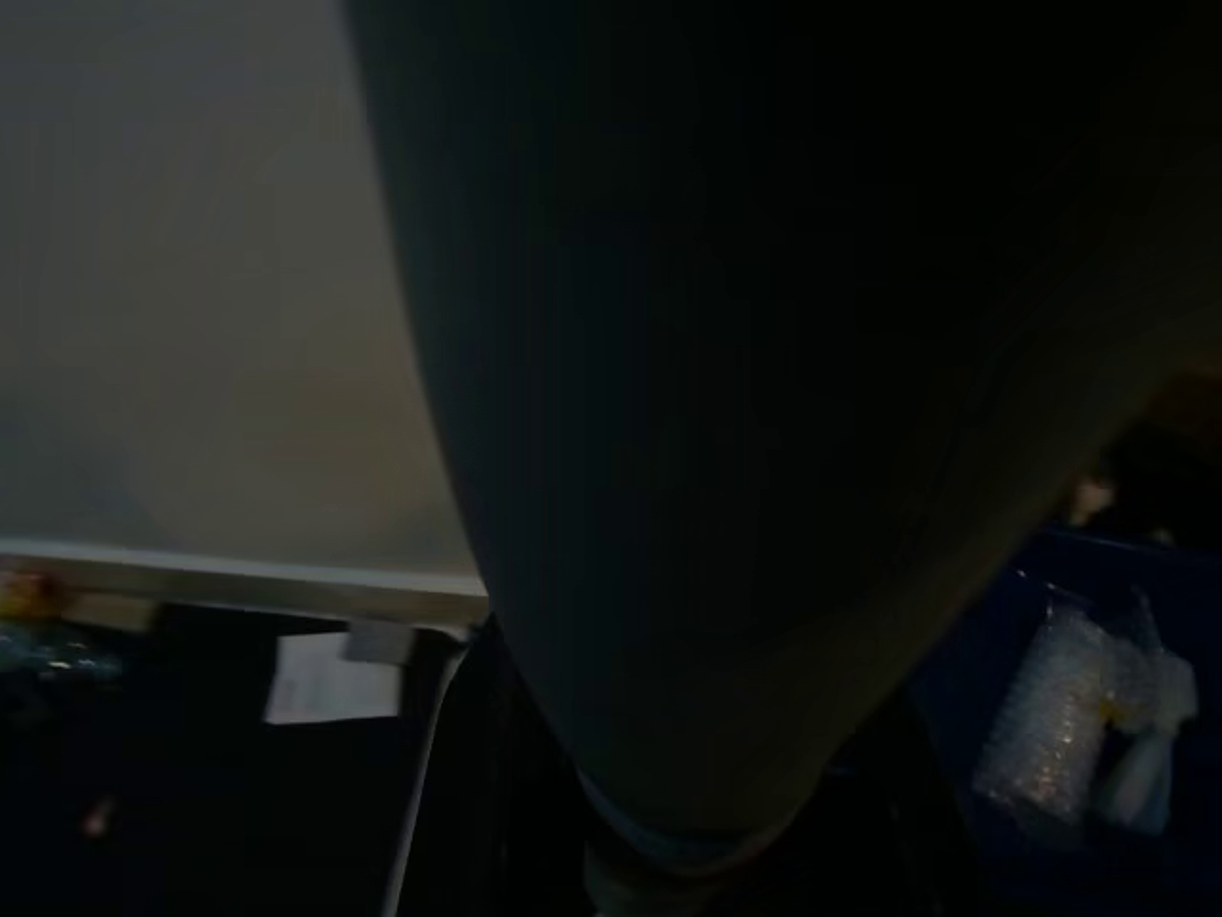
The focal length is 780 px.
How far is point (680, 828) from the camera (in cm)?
6.8
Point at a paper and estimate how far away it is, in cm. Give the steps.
Position in the image: (319, 686)
Opposite edges: (275, 678), (400, 678)
Apparent size = 400 - 275 = 125 px
Physical size: about 13.5 cm
Depth = focal length * physical size / apparent size = 780 * 13.5 / 125 = 84.2 cm
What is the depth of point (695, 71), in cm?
3.7
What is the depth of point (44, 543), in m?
0.83
